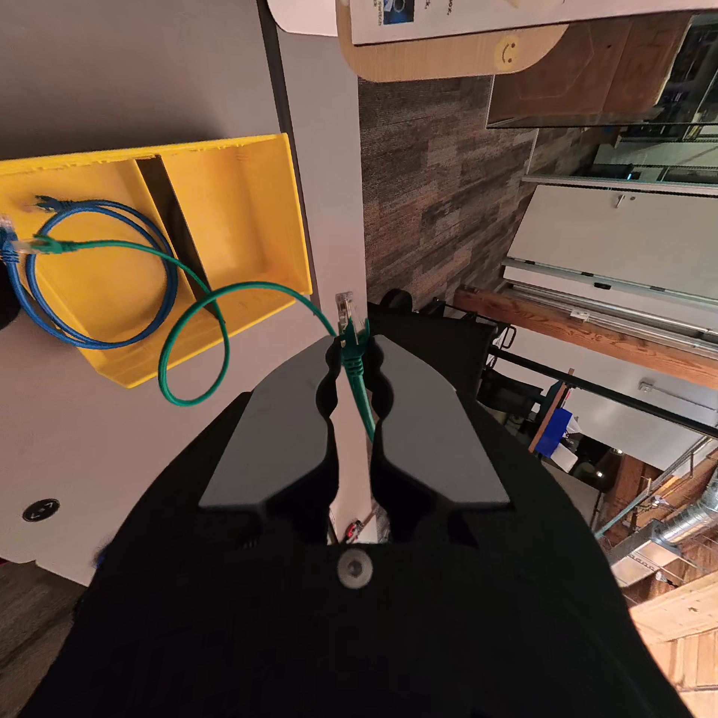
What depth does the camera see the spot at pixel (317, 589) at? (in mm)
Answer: Depth: 48mm.
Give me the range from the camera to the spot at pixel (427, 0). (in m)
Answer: The camera is 0.298m from the spot at pixel (427, 0).
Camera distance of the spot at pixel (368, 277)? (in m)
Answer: About 1.908m.
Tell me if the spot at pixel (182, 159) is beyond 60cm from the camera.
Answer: no
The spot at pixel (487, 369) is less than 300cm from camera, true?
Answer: yes
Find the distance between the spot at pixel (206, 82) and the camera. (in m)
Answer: It's about 0.363m away.
